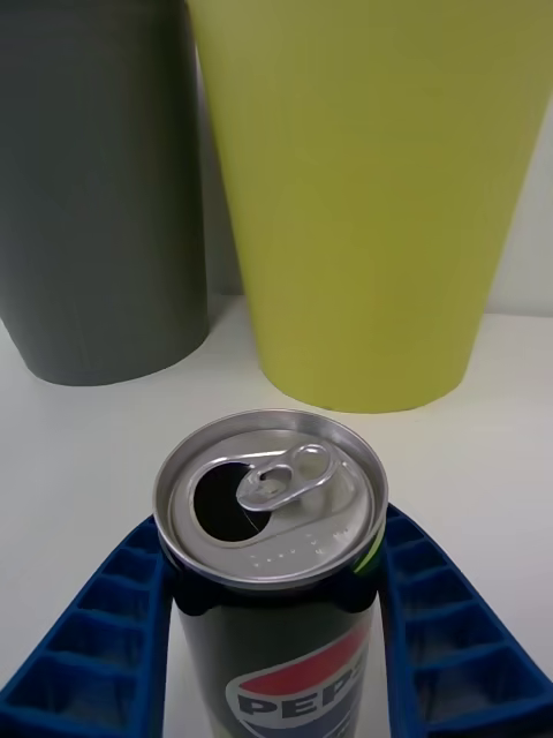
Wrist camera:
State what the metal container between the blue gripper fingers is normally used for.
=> Holding a soft drink
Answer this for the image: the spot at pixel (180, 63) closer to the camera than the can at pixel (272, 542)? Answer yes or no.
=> no
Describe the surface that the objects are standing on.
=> A plain white surface
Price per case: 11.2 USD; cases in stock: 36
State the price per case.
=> The price per case is 11.2 USD.
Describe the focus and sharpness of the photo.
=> The image is slightly soft, but the main objects are easy to make out.
